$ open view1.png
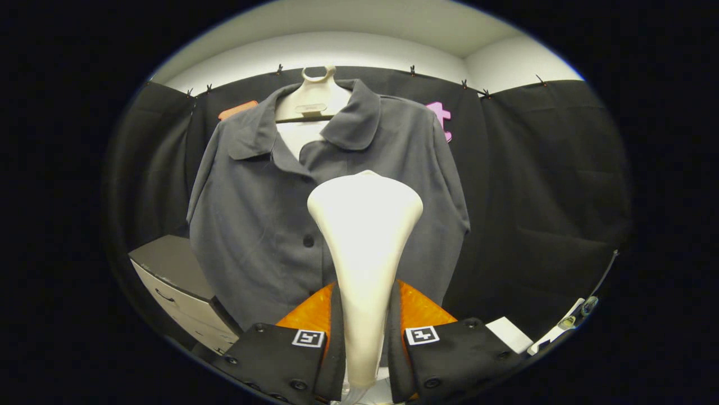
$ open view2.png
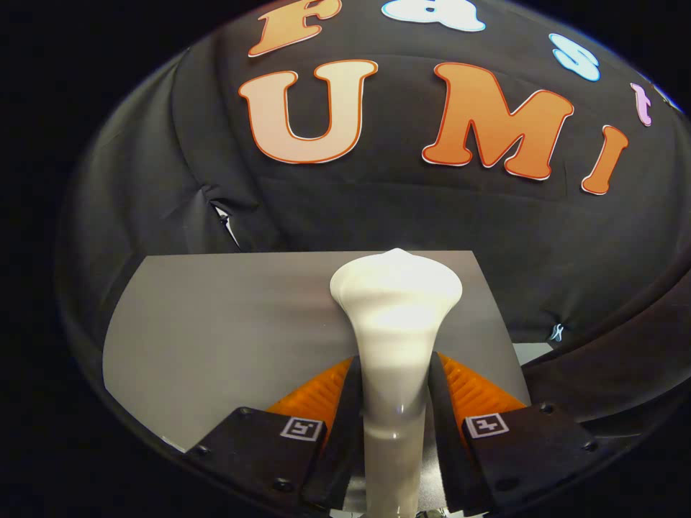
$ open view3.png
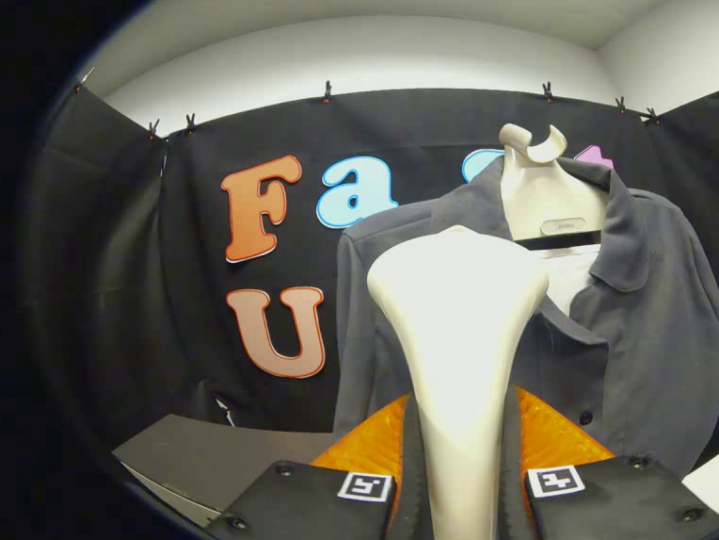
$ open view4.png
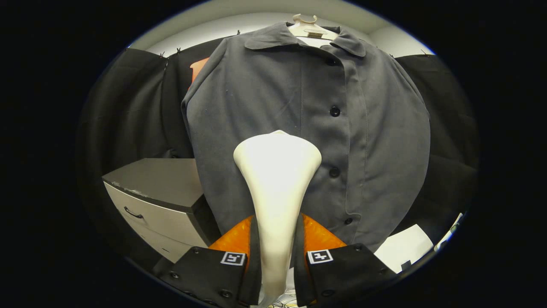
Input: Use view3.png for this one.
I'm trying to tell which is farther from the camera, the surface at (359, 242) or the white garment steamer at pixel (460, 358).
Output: The surface at (359, 242)
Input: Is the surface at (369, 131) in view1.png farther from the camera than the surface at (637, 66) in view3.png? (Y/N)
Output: N
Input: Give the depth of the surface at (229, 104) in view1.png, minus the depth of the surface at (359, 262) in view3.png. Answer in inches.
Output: 17.6 inches
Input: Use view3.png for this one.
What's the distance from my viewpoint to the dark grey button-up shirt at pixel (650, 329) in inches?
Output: 7.6 inches
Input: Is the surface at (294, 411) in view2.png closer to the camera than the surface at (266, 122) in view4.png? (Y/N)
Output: Y
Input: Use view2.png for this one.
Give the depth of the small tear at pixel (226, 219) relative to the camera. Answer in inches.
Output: 33.3 inches
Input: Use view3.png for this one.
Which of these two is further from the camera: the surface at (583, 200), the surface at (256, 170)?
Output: The surface at (256, 170)
